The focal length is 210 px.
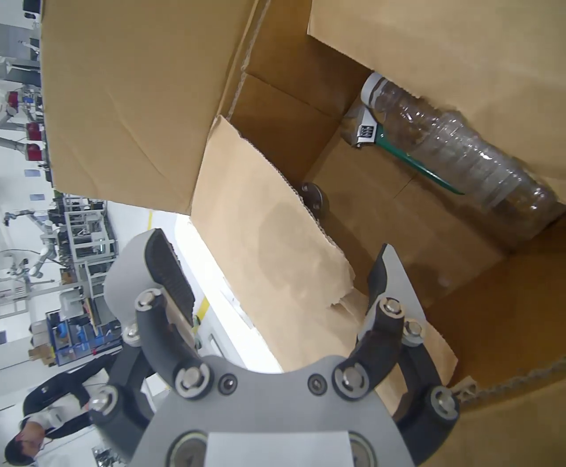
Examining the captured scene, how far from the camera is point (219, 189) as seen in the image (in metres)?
0.199

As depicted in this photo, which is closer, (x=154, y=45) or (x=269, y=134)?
(x=154, y=45)

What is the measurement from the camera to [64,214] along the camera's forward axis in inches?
164.59

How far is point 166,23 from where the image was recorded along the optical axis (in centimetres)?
13.5

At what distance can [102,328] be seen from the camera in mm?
4392

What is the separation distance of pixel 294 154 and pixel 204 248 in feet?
1.281

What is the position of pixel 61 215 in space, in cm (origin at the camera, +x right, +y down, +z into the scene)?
(-458.0, -44.4, 423.5)

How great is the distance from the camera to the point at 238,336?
20.62 inches

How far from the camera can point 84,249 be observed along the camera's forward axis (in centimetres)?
411.2

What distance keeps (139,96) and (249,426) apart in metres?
0.216

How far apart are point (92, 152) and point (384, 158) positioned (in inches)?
12.42

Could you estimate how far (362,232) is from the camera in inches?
12.05

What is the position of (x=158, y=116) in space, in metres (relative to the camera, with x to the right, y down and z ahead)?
(-0.099, -0.101, 0.172)

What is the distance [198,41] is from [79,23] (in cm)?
7.8

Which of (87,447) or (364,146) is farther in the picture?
(87,447)

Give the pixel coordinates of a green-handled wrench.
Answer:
(389, 147)

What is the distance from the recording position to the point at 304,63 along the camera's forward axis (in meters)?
0.190

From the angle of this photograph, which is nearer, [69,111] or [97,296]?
[69,111]

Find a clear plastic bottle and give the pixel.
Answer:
[456, 162]
